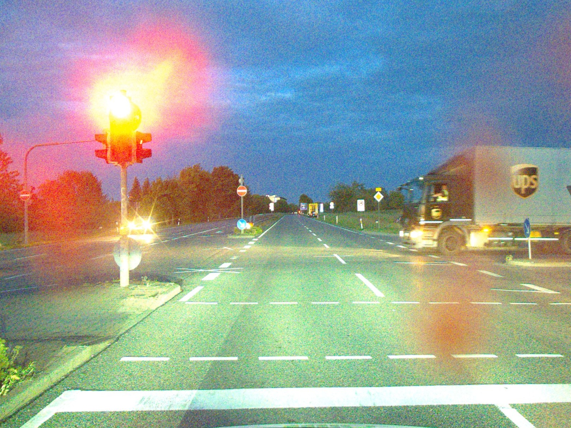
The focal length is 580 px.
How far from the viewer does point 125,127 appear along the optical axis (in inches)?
409

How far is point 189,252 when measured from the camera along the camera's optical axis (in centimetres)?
2279

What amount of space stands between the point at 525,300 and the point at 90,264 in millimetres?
13354

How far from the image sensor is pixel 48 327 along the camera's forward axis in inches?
303

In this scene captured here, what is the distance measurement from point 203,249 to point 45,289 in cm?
1326

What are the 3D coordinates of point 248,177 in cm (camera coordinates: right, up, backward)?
(-227, 211, -3520)

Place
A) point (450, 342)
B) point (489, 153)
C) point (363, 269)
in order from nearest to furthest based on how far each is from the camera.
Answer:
point (450, 342), point (363, 269), point (489, 153)

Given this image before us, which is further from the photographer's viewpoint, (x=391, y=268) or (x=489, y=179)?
(x=489, y=179)

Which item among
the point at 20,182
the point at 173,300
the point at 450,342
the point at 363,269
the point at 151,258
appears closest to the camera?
the point at 450,342

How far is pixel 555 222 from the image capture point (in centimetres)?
2191

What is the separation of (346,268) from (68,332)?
9.83 m

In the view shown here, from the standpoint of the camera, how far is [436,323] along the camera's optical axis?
26.4 feet

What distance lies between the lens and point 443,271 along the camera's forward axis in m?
15.4

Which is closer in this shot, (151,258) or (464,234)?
(151,258)

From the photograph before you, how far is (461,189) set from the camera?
2183 centimetres

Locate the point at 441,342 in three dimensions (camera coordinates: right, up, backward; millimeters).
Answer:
(1841, -1444, -6757)

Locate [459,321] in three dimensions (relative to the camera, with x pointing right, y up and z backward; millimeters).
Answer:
(2450, -1447, -8078)

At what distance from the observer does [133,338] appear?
710cm

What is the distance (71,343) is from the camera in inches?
250

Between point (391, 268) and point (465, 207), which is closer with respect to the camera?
point (391, 268)

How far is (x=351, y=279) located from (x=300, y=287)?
76.2 inches

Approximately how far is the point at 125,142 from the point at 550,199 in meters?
17.4

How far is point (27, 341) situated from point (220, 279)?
672 centimetres
